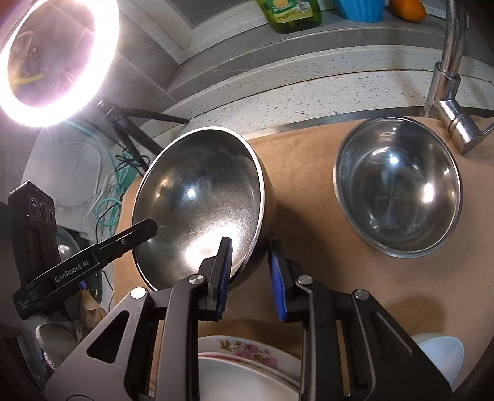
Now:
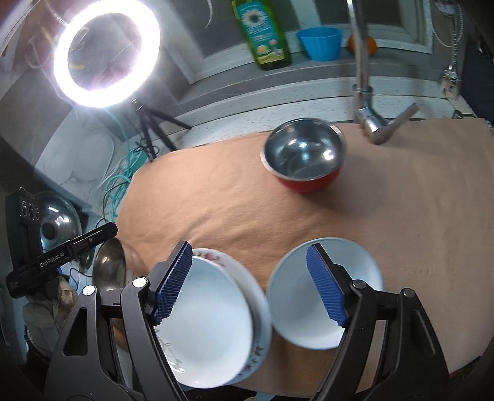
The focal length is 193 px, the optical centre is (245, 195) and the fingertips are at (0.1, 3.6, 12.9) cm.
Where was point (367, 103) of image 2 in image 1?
[452, 94]
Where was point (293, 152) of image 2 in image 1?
[373, 169]
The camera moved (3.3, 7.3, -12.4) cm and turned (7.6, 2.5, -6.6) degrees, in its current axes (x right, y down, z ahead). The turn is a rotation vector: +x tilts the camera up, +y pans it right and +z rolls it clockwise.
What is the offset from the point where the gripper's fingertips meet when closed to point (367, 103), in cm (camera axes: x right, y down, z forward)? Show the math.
Match in image 1: (452, 94)
Lens distortion: too large to triangulate
Depth by eye ≈ 22.1 cm
Right of the camera ≈ 18.2 cm
Down from the camera ≈ -13.8 cm
Offset = (right, down, depth) − fingertips = (18.2, -13.8, 22.1) − (0.1, 3.6, 12.9) = (18.1, -17.4, 9.2) cm
Between the fingers? no
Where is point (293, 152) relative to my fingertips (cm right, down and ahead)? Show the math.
Match in image 1: (373, 169)
Lens distortion: too large to triangulate
Depth by eye ≈ 25.3 cm
Right of the camera ≈ 6.6 cm
Down from the camera ≈ -5.8 cm
Offset = (right, down, depth) − fingertips = (6.6, -5.8, 25.3) − (0.1, 3.6, 12.9) = (6.5, -9.4, 12.4) cm
Between the fingers? no
